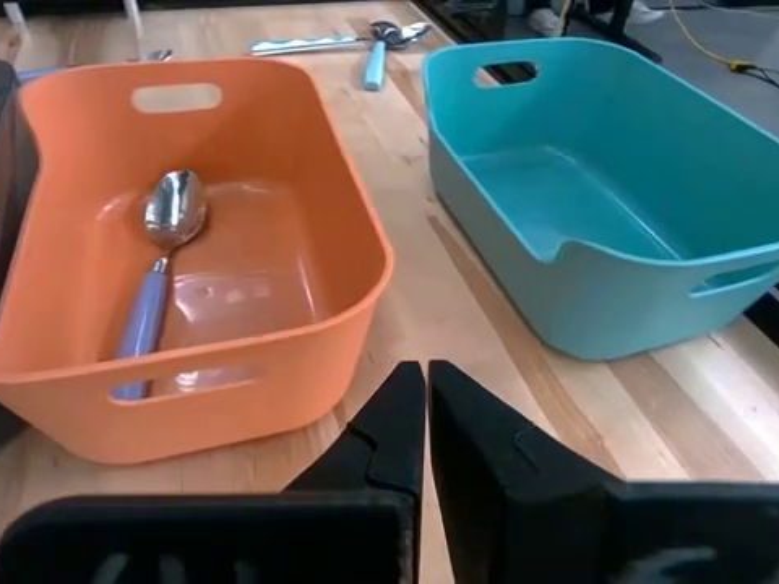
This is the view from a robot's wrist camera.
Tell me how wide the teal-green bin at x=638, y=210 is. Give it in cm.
Around 20.5 centimeters across.
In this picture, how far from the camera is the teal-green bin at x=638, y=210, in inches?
Approximately 13.2 inches.
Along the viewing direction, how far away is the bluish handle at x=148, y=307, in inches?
I'd say 9.9 inches.
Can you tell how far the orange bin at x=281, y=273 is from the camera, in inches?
Roughly 11.1 inches.
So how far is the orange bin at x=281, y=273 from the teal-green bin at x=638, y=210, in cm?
22.8 centimeters
